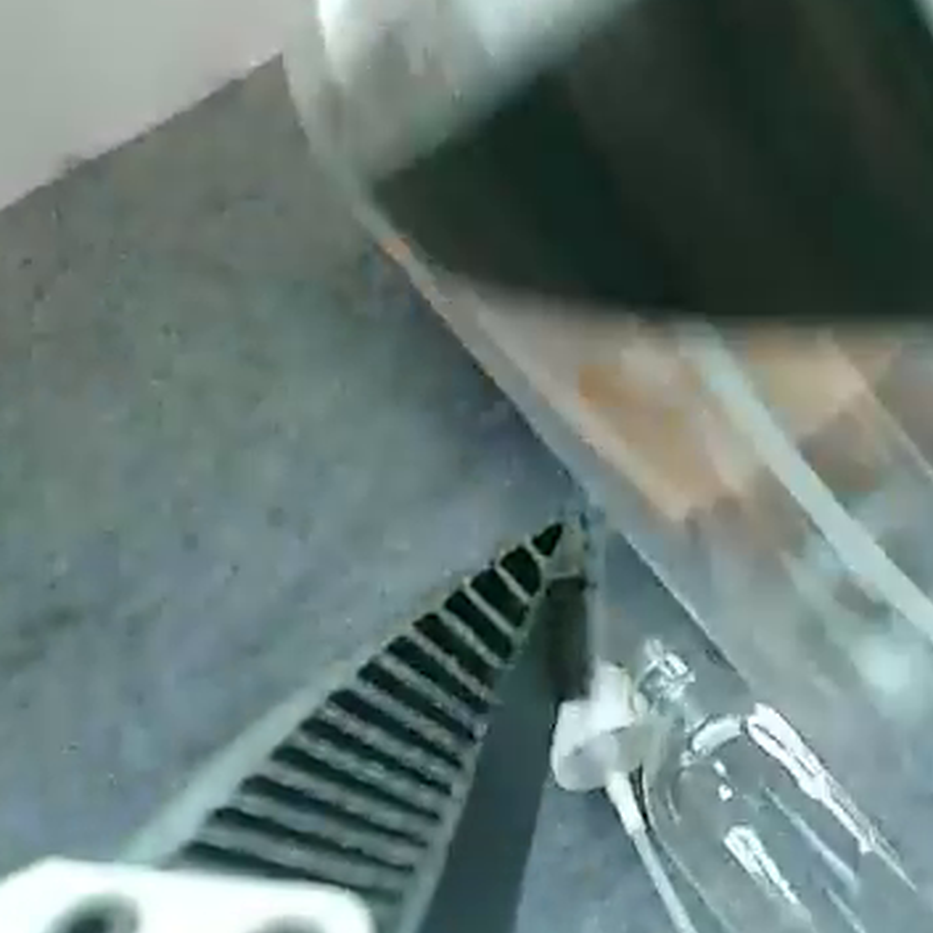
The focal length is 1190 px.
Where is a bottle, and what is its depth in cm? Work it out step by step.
Location: (807, 886)
Opposite edges: (712, 912), (842, 791)
Size in the image = √((842 − 712)² + (912 − 791)²) = 178 px
Actual size ≈ 3.5 cm
Depth = focal length × actual size / size in the image = 1190 × 3.5 / 178 = 23.4 cm
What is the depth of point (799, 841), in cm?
24.0
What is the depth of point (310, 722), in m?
0.096
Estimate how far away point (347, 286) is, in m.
0.376
